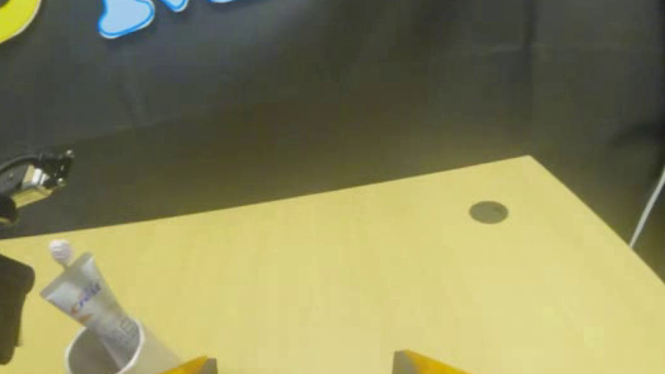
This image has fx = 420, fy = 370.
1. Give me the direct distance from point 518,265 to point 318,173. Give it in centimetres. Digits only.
36.1
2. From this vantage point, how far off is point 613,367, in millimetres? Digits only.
285
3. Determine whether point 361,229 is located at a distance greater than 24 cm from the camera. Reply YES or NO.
YES
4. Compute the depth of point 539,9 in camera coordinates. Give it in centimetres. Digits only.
50.8
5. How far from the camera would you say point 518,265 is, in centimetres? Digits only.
44.9
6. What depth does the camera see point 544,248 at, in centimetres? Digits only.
46.4
